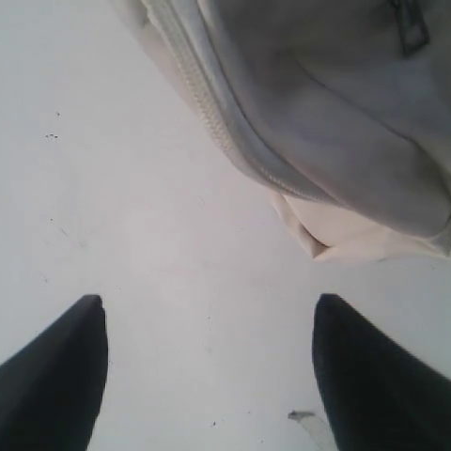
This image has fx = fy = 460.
What's the lateral misalignment of the small scrap at (308, 424) relative to the jaws, in centimeters?
Answer: right: 6 cm
How far must I push the gripper forward so the fingertips line up with the small scrap at (308, 424), in centimeters?
Answer: about 11 cm
wrist view, how much up or down to line the jaws with the small scrap at (308, 424), in centimeters?
Answer: down: 15 cm
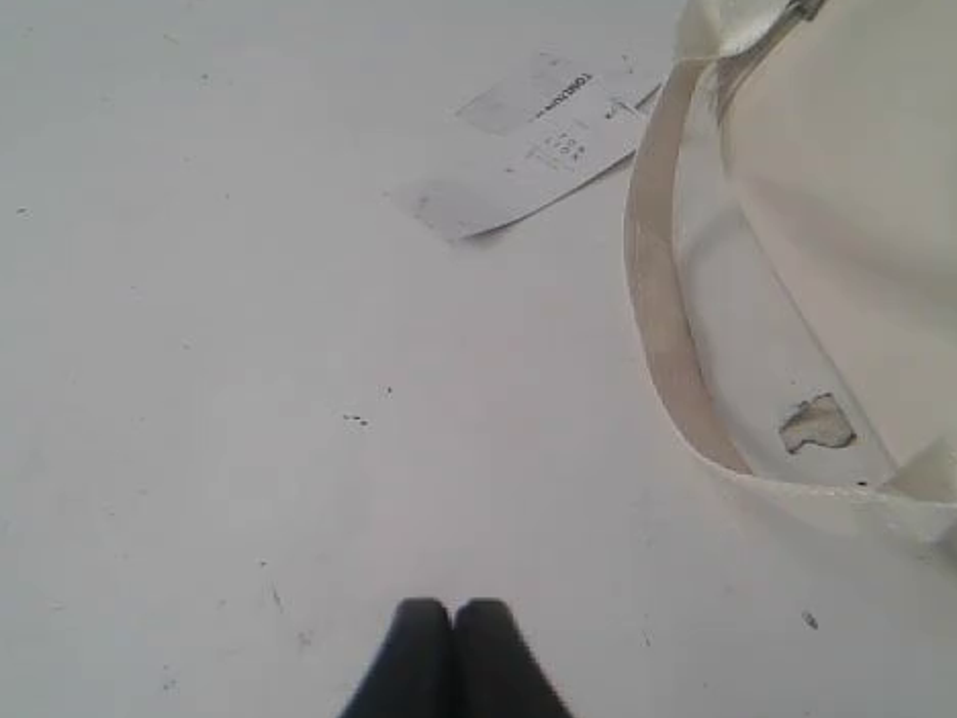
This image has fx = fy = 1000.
What's the lateral misalignment of the strap at (665, 307) relative to the jaws, in centimeters?
Answer: right: 8 cm
How far must I push the gripper forward so the fingertips line up with the strap at (665, 307), in centimeters?
Answer: about 24 cm
